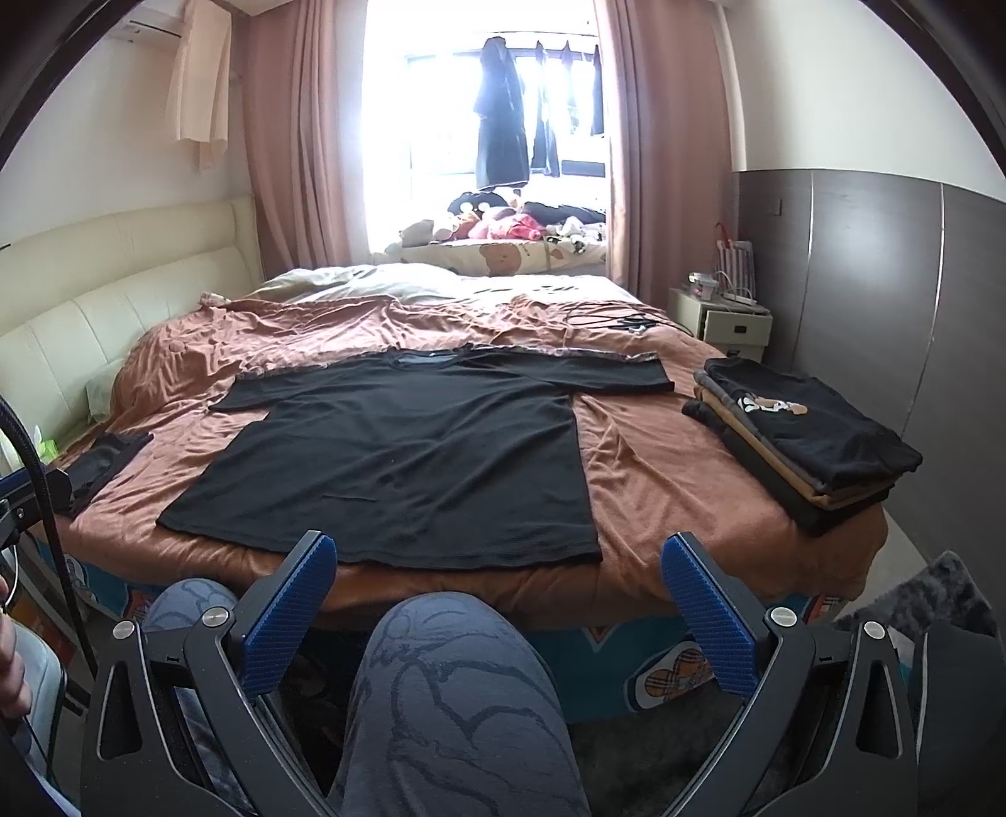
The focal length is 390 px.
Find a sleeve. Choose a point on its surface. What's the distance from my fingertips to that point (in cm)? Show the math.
Where the fingertips would meet: at (501, 529), depth: about 12.9 cm
Sleeve: at (605, 367), depth: about 81.2 cm
Forward = object depth - fingertip depth = 81.2 - 12.9 = 68.3 cm
Right of the fingertips: about 23.2 cm
Down from the fingertips: about -15.5 cm
Total distance = sqrt(forward^2 + right^2 + down^2) = sqrt(68.3^2 + 23.2^2 + (-15.5)^2) = 73.8 cm
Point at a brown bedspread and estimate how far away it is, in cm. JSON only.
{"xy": [661, 475], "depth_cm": 47.1}
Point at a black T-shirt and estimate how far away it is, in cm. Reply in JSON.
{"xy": [417, 457], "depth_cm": 52.7}
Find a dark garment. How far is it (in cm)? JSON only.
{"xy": [501, 163], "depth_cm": 189.4}
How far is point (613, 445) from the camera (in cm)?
54.1
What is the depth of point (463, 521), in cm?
42.1
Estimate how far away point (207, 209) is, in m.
1.313
